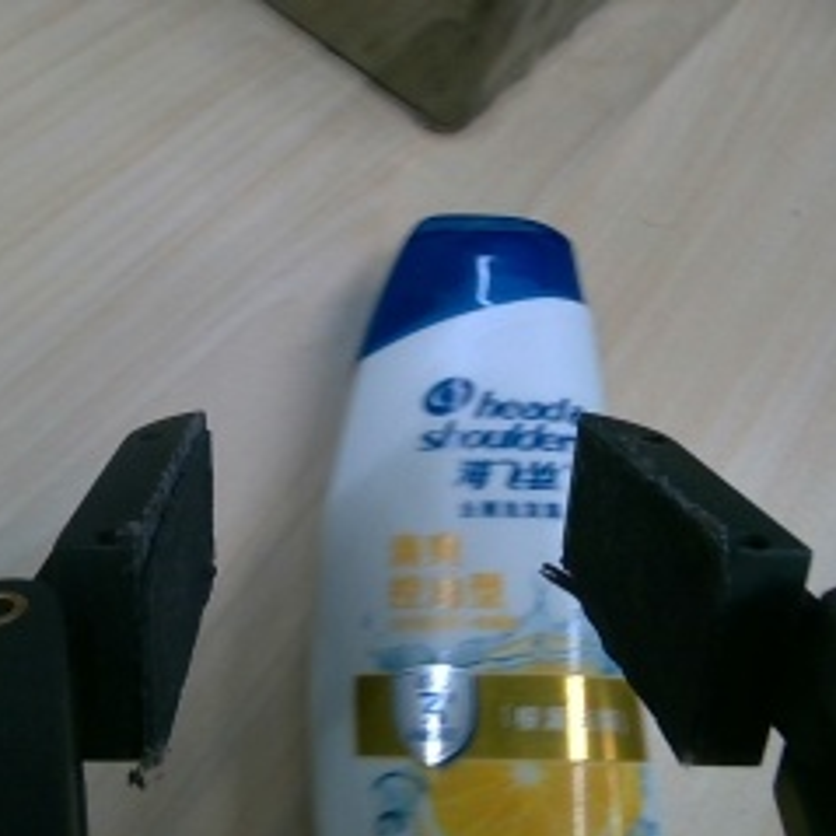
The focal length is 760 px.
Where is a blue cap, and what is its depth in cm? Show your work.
Position in the image: (477, 260)
Edges: (381, 291), (567, 241)
Span in the image = sqrt((567 - 381)**2 + (291 - 241)**2) = 193 px
Actual span ~ 4.4 cm
Depth = focal length * actual span / span in the image = 760 * 4.4 / 193 = 17.3 cm
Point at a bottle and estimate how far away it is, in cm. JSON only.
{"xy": [477, 722], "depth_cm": 12.1}
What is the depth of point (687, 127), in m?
0.24
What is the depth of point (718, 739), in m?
0.07
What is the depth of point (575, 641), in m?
0.13
